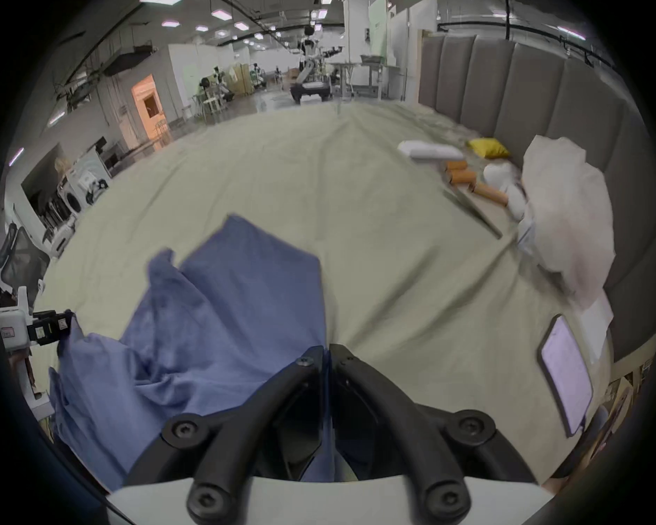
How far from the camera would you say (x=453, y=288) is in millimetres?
165

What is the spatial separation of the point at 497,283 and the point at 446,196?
141 mm

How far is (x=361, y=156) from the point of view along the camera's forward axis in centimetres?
31.1

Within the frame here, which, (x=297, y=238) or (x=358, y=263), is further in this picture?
(x=297, y=238)

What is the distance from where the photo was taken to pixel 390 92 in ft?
8.820

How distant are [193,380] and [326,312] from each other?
12.9 centimetres

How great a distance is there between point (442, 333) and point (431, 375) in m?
0.037

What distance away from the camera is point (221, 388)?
11.8cm

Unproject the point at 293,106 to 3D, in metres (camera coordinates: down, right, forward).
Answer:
(-0.640, -0.141, 0.646)

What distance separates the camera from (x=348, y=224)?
219 millimetres

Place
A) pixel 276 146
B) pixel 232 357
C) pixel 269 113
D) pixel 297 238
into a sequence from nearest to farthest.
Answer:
1. pixel 232 357
2. pixel 297 238
3. pixel 276 146
4. pixel 269 113

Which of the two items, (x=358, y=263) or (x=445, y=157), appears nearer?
(x=358, y=263)

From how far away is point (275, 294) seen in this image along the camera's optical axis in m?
0.163

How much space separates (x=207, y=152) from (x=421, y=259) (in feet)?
1.856

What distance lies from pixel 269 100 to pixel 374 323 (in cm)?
530.2

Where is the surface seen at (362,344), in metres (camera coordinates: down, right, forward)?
(0.064, 0.027, 0.146)

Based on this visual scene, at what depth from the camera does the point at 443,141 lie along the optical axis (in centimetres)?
35.7

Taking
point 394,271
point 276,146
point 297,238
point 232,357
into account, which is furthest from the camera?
point 276,146

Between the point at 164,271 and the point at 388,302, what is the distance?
233 millimetres

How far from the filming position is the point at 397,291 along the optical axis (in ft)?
0.553

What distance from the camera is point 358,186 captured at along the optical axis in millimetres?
258

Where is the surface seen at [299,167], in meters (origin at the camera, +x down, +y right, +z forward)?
(-0.157, -0.047, 0.302)
